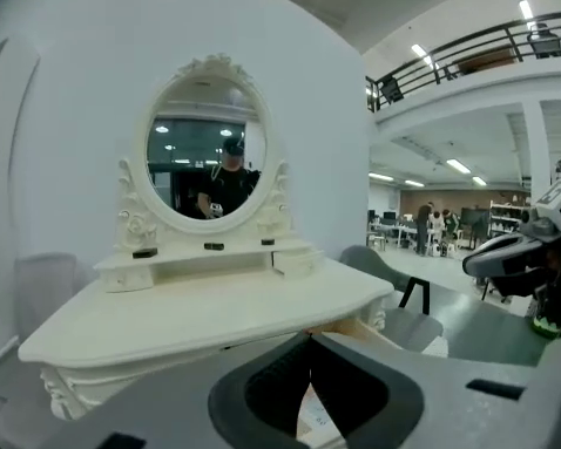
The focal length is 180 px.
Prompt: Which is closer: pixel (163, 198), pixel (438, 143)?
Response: Pixel (163, 198) is nearer the lens.

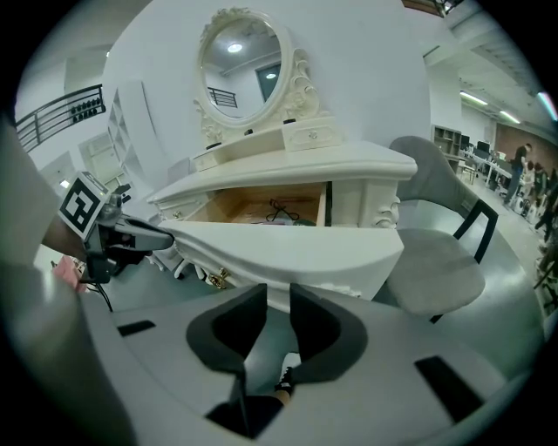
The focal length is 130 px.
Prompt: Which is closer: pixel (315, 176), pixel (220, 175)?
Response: Pixel (315, 176) is nearer the lens.

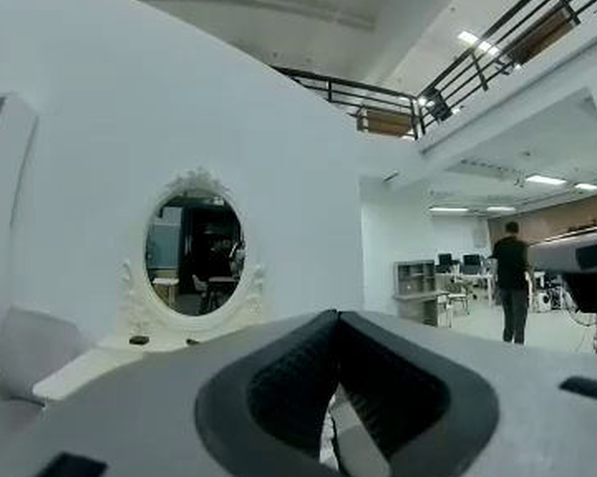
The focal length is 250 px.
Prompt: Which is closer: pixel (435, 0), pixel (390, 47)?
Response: Pixel (435, 0) is nearer the lens.

